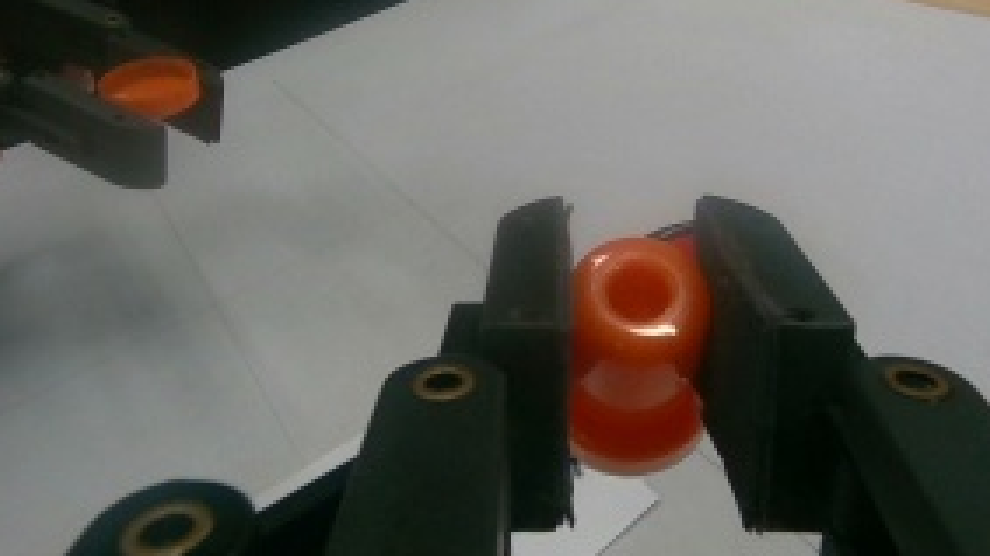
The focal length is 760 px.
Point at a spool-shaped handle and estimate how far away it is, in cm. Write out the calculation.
Pixel: (641, 298)
Endpoints: (636, 470), (643, 240)
Size in pixels = √((643 − 636)² + (470 − 240)²) = 230 px
Actual size ≈ 2.8 cm
Depth = focal length × actual size ÷ size in pixels = 760 × 2.8 ÷ 230 = 9.3 cm
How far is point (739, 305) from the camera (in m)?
0.081
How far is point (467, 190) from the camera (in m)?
0.346
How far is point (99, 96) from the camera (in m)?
0.212
